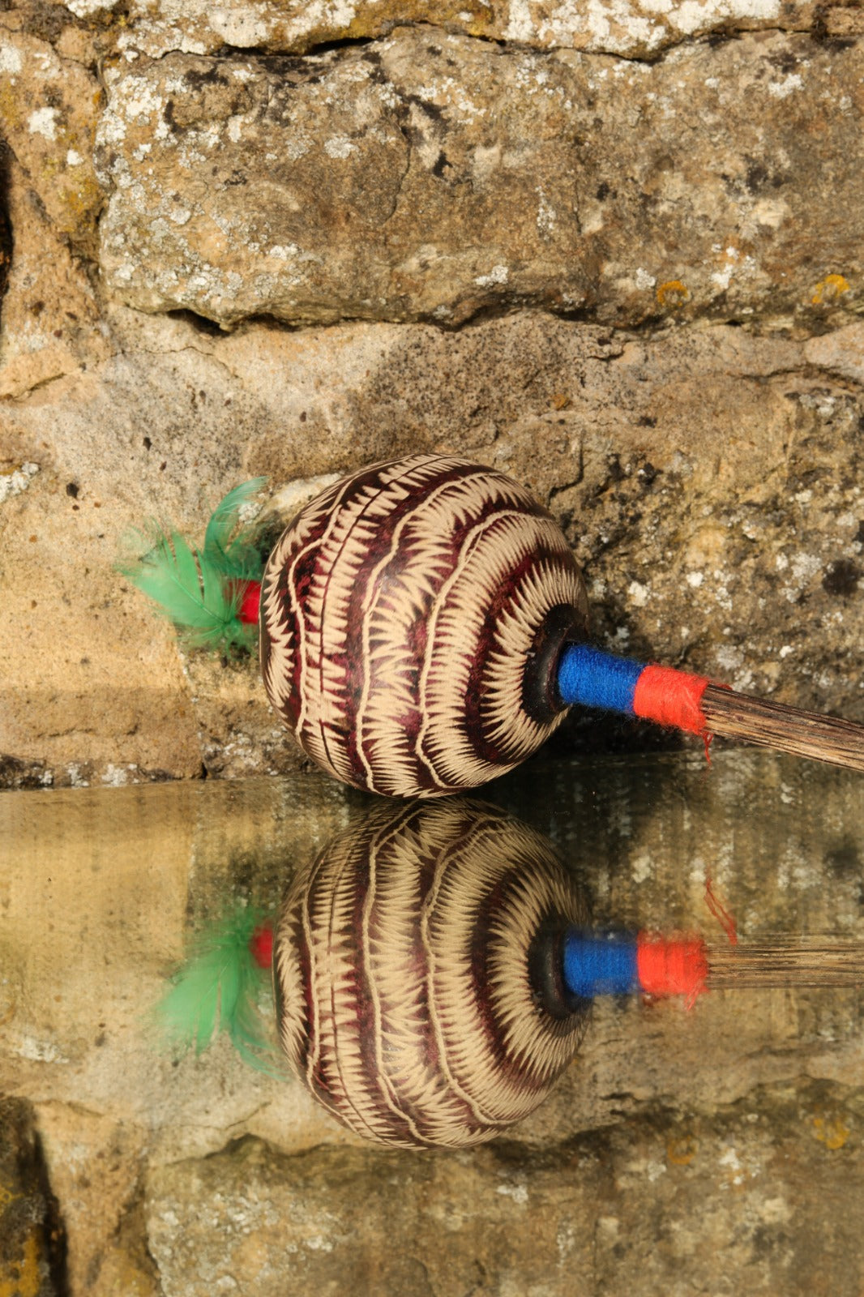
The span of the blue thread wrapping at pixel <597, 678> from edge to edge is 1.6 cm.
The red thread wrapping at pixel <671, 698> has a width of 1.7 cm.
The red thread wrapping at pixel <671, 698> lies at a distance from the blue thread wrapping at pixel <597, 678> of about 2.2 cm.
